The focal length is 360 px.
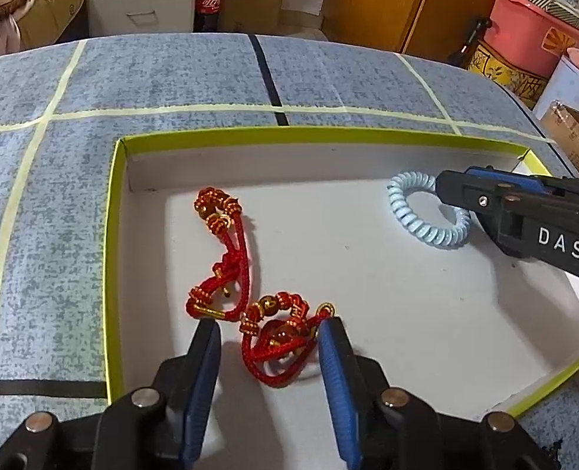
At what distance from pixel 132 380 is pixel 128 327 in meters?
0.020

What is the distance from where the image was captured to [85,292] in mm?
132

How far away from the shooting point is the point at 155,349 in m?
0.124

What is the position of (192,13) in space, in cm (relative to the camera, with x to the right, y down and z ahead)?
(-32.8, -77.4, 106.4)

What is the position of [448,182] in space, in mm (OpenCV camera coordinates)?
(86, -28, 183)

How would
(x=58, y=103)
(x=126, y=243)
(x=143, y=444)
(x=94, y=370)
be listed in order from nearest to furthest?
(x=143, y=444) → (x=94, y=370) → (x=126, y=243) → (x=58, y=103)

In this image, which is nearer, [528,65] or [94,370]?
[94,370]

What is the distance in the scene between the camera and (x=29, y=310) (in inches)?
4.70

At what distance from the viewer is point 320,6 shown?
1.524 meters

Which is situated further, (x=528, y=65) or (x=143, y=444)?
(x=528, y=65)

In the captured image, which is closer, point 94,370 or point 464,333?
point 94,370

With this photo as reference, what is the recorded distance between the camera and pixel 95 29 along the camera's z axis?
0.987 metres

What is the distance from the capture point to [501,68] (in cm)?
84.3

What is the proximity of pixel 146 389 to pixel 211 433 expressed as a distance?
0.157 feet

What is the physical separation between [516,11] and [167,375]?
1.126m

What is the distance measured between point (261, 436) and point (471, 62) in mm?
1183

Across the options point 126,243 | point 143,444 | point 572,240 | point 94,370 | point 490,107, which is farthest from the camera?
point 490,107

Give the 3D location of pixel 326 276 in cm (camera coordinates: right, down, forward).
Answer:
(1.7, 1.8, 16.1)

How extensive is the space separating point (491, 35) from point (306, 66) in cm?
94.5

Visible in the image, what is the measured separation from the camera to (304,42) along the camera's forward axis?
1.009 feet

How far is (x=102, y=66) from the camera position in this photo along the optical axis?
0.232m

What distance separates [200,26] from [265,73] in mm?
1234

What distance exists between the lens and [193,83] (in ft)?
0.772
